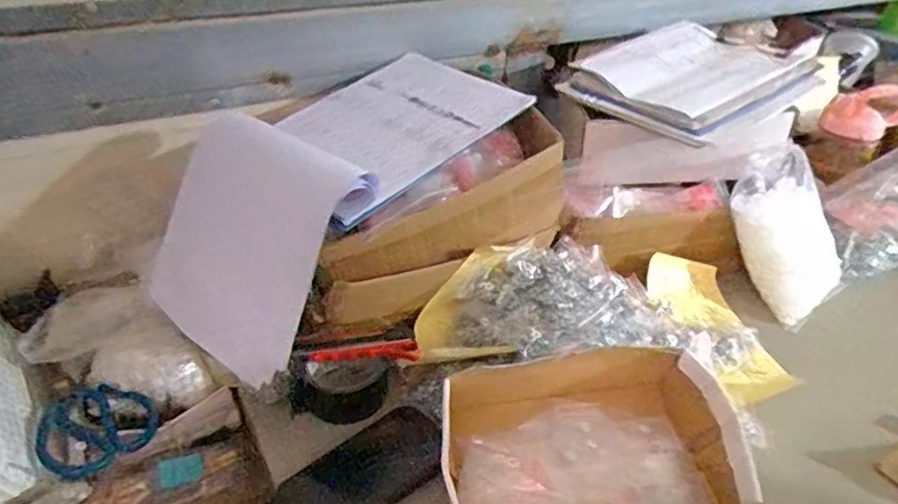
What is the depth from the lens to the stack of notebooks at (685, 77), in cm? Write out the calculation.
Opposite edges: (554, 87), (818, 64)
Real size across the view ≈ 37.8 cm
Apparent size = √((818 - 554)² + (87 - 64)²) = 265 px
Focal length ≈ 600 px
Distance = focal length · real size / apparent size = 600 · 37.8 / 265 = 85.6 cm
